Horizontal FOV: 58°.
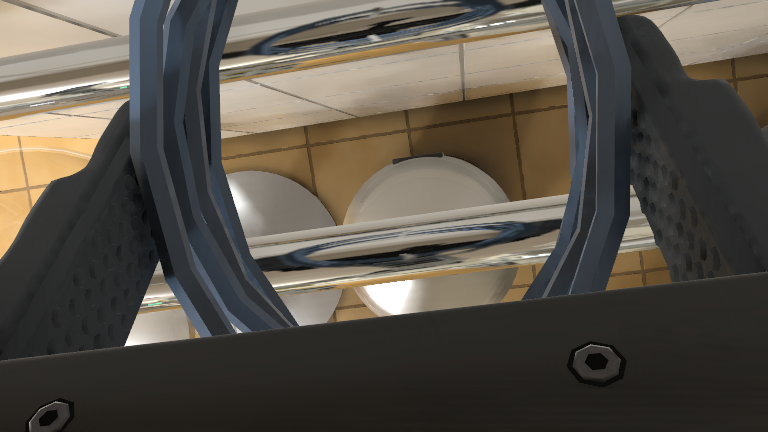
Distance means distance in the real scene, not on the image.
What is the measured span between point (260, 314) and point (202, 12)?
61mm

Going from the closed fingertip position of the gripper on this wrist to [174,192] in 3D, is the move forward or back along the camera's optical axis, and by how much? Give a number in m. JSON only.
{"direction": "back", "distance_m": 0.019}

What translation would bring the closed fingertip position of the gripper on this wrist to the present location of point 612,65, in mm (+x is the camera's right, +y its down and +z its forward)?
(37, 1, -39)

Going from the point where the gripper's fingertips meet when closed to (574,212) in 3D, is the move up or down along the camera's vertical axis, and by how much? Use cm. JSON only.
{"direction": "down", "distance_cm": 2.5}

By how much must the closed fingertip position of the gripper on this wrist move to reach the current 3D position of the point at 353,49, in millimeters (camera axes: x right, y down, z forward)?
(-8, -19, 37)

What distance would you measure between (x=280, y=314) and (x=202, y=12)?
0.064 m

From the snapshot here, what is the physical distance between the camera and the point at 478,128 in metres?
1.297

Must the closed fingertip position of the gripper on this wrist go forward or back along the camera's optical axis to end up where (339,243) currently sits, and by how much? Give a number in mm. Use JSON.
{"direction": "forward", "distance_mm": 40}

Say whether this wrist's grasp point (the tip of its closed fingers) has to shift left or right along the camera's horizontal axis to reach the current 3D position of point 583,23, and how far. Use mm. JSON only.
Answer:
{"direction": "right", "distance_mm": 33}

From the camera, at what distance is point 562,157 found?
4.213ft

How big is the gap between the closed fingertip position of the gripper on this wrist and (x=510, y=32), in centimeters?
5.4

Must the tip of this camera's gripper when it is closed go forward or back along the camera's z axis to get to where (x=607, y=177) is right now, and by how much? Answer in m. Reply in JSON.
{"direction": "back", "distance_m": 0.037}

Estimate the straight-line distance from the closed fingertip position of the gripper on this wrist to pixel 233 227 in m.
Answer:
0.044

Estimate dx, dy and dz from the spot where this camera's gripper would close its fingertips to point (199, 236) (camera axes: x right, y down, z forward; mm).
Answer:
(-36, 29, -12)

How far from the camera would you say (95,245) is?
11.4 cm

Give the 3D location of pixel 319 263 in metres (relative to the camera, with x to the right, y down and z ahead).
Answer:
(-0.018, 0.013, 0.191)

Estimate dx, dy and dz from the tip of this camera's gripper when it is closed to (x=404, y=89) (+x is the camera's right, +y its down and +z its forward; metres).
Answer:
(0.028, -0.145, 0.791)

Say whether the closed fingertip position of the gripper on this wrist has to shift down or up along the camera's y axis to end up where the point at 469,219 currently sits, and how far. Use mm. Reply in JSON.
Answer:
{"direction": "down", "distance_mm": 26}

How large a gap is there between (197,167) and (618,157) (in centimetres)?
8.5

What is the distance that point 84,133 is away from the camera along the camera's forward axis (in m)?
0.902
